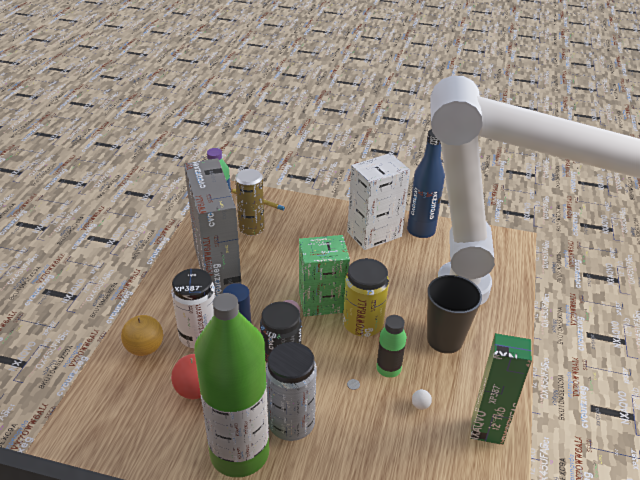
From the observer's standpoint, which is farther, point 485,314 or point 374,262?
point 485,314

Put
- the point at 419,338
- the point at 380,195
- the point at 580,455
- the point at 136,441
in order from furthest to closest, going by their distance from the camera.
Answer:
the point at 580,455, the point at 380,195, the point at 419,338, the point at 136,441

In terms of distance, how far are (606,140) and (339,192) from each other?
1745 mm

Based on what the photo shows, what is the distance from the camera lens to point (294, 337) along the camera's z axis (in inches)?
42.73

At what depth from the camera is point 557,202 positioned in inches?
106.67

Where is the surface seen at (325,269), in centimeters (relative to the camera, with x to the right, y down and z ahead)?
(0.9, 5.0, 115.0)

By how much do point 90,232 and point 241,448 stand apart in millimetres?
1769

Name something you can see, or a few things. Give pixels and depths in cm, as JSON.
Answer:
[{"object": "bottle", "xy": [427, 191], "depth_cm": 131.8}]

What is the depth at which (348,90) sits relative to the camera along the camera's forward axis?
11.144 ft

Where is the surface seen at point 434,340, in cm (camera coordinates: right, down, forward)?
(19.3, 17.0, 114.8)

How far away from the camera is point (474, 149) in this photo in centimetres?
106.2

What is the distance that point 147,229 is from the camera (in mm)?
2524

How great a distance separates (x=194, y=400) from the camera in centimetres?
107.3

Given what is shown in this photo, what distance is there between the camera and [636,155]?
1022 millimetres

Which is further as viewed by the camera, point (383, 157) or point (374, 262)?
point (383, 157)

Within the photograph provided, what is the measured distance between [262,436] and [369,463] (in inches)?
6.67

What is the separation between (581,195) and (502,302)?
1.685m

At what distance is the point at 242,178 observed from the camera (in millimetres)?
1310
